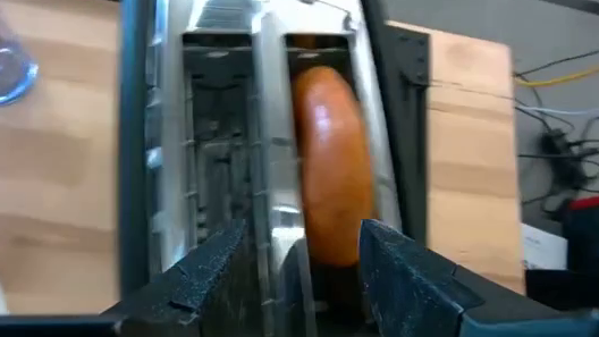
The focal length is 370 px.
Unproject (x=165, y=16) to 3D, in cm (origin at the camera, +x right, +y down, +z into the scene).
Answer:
(-5.8, -6.5, 15.7)

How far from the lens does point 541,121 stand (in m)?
1.457

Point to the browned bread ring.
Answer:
[323,167]

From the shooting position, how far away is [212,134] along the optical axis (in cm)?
14.8

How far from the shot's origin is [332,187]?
0.486 ft

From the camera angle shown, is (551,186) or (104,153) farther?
(551,186)

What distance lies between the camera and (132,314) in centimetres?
5.5

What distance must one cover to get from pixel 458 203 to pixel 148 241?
316 millimetres

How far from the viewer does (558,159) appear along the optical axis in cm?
142.1

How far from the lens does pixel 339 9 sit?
0.585 feet

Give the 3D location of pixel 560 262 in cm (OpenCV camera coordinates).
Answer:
(85.2, 30.8, 124.2)

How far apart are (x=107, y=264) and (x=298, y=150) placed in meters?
0.220

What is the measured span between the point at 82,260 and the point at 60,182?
6.8 centimetres

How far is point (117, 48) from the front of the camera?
0.333m

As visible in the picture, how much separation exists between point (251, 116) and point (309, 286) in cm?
7.1

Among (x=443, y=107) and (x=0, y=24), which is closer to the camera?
(x=0, y=24)

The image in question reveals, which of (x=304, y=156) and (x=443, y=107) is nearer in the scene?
(x=304, y=156)

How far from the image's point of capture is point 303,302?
0.447 feet
